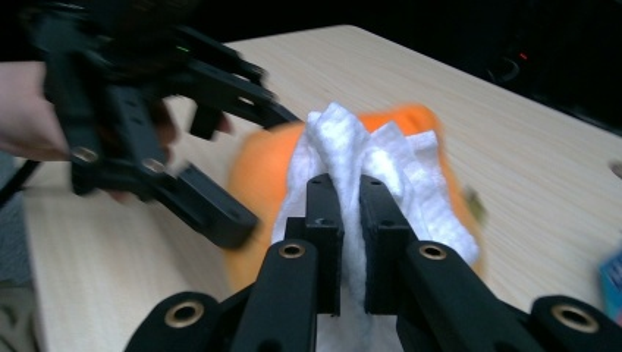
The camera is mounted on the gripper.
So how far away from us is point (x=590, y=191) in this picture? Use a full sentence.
Point (x=590, y=191) sits 31.9 cm from the camera.
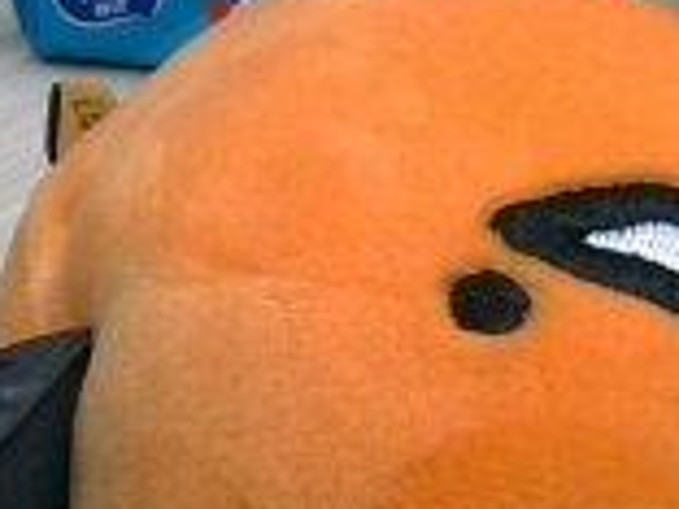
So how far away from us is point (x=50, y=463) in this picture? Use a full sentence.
Point (x=50, y=463) sits 7.8 cm from the camera.
